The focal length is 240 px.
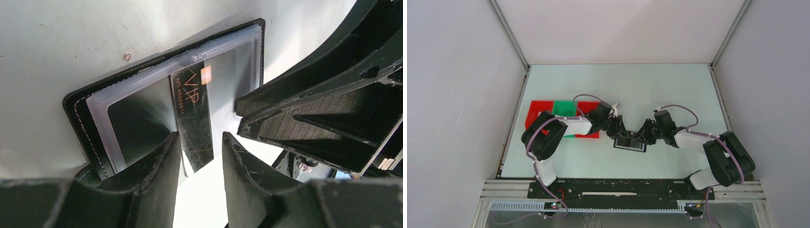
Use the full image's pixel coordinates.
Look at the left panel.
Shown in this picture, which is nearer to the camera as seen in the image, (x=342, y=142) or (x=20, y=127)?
(x=20, y=127)

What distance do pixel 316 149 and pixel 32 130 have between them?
162 millimetres

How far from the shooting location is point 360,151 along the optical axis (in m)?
0.151

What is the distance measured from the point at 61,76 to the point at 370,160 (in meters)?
0.177

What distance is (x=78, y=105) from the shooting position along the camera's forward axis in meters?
0.106

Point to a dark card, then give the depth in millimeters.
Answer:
(193, 112), 162 millimeters

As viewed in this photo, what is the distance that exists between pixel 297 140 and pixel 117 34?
5.04 inches

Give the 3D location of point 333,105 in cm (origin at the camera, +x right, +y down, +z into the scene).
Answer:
(8.2, -0.5, 14.4)

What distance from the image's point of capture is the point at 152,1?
0.388ft

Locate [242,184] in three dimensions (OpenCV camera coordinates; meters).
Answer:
(0.013, 0.022, 0.073)

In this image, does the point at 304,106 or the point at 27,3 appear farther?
the point at 304,106

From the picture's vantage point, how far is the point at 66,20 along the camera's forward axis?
94mm

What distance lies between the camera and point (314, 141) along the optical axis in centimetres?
15.9

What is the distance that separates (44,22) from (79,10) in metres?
0.014

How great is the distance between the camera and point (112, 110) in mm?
117

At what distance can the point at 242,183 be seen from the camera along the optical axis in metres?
0.074

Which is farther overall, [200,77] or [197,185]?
[197,185]

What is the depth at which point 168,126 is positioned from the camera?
151mm
